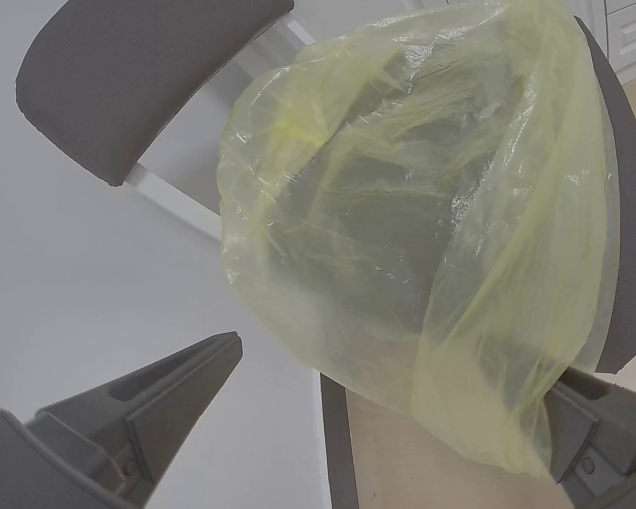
1. From the camera's viewpoint, is the spot at pixel (380, 29) closer in than the spot at pixel (312, 391)?
yes
2. Camera-to-spot at pixel (277, 59) range? Tell me briefly.
Approximately 38.9 centimeters.
3. Of the two, the spot at pixel (240, 406) and the spot at pixel (217, 99), which one is farther back? Tell me briefly.
Farther: the spot at pixel (217, 99)
4. Along the viewing direction, how far away is the spot at pixel (386, 412)? Answer in a sentence.
Its depth is about 54.3 centimeters.
5. Work out how far the spot at pixel (213, 89) is from the camera's viewpoint. Answer in a sentence.
The spot at pixel (213, 89) sits about 49.4 centimeters away.
6. How distant is the spot at pixel (312, 391) from the spot at pixel (277, 59)? Tell me briefly.
Looks like 68.7 centimeters.
